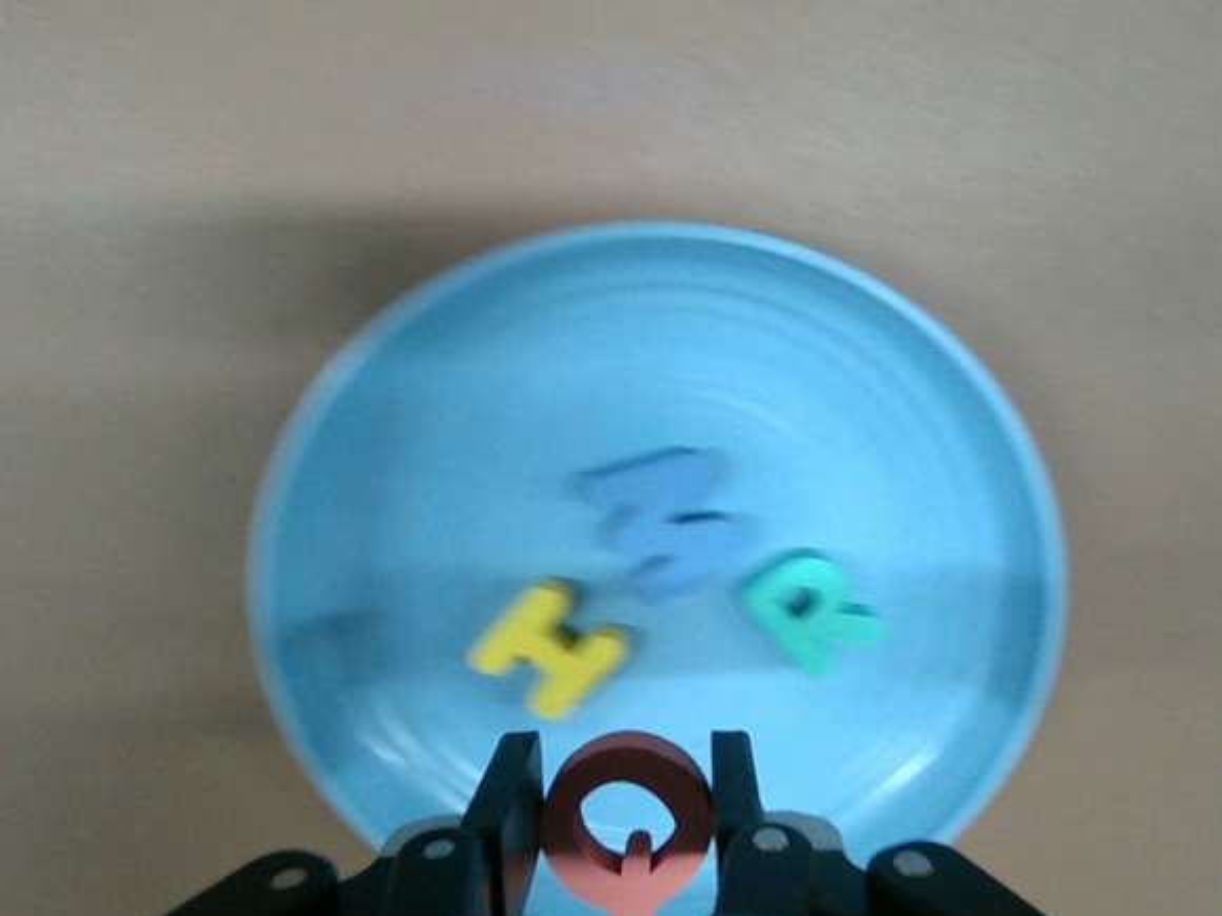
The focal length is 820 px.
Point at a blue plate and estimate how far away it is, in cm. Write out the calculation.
Pixel: (569, 354)
Opposite edges: (255, 524), (1062, 552)
Size in the image = √((1062 − 255)² + (552 − 524)²) = 807 px
Actual size ≈ 19.0 cm
Depth = focal length × actual size / size in the image = 820 × 19.0 / 807 = 19.3 cm
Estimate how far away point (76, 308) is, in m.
0.20
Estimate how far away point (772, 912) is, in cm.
9.6
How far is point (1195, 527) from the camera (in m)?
0.22
